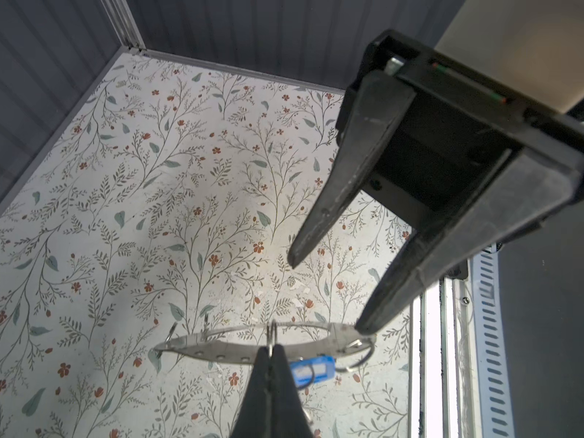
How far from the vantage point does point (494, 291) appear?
16.44 inches

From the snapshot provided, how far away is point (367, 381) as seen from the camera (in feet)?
1.146

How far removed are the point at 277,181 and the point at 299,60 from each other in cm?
31.7

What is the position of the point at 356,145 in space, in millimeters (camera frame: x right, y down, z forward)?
(25, -27, 101)

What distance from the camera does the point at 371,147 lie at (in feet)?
0.329

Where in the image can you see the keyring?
(215,347)

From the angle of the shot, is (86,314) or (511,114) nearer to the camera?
(511,114)

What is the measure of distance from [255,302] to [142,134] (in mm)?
391

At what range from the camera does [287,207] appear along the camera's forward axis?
1.455ft

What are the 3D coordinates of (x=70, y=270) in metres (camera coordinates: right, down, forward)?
(-0.358, 0.077, 0.363)

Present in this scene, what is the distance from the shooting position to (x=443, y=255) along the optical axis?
0.089 m

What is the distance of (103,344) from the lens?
12.97 inches

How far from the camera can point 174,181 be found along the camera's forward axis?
443 mm

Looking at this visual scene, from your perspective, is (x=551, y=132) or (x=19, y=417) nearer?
(x=551, y=132)

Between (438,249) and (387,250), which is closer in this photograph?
(438,249)

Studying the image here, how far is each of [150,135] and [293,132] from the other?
0.294m

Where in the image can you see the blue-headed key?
(313, 369)

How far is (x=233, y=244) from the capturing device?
0.407m

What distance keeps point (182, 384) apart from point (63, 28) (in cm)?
67.1
